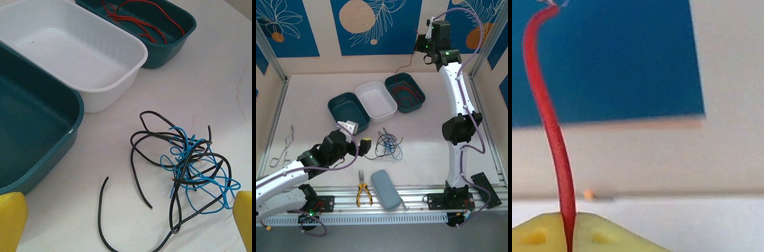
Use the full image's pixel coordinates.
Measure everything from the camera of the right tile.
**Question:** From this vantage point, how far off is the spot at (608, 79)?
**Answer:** around 334 millimetres

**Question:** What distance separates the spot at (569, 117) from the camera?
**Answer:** around 381 millimetres

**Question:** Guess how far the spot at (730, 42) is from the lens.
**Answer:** around 298 millimetres

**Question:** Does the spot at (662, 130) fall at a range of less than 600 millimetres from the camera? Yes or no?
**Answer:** yes

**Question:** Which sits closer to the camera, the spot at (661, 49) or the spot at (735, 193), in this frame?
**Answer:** the spot at (661, 49)

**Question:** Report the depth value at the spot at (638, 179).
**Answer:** around 473 millimetres

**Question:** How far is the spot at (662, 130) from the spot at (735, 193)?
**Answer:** around 135 millimetres

